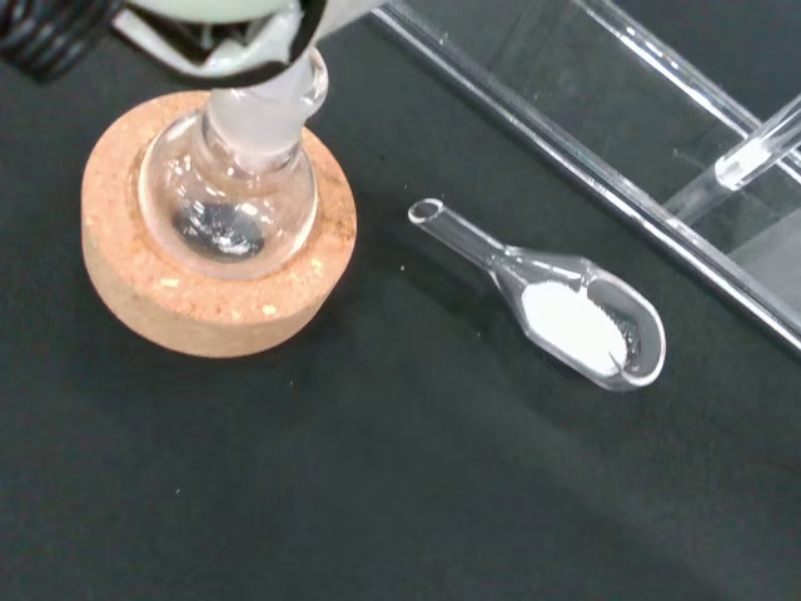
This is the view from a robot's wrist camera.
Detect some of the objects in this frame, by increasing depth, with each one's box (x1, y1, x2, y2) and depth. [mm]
white powder: [522, 282, 627, 376], 278 mm
glass weighing funnel: [408, 199, 666, 391], 280 mm
clear glass tube: [665, 95, 801, 224], 318 mm
clear plastic tray: [374, 0, 801, 351], 348 mm

